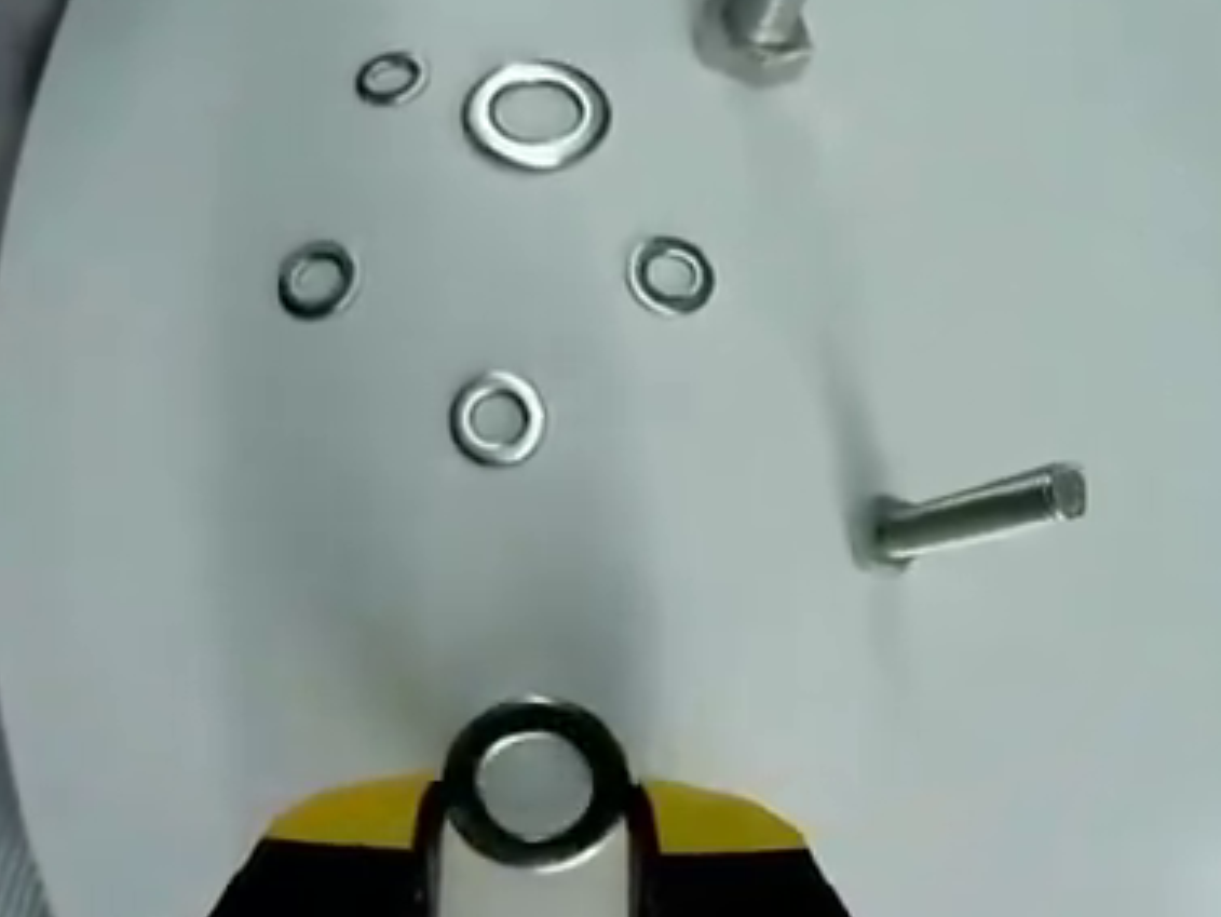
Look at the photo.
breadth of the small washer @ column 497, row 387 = 1.9 cm
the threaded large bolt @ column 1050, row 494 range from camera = 7.6 cm
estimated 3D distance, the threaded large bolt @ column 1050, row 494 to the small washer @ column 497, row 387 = 10.5 cm
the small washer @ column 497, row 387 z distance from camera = 14.1 cm
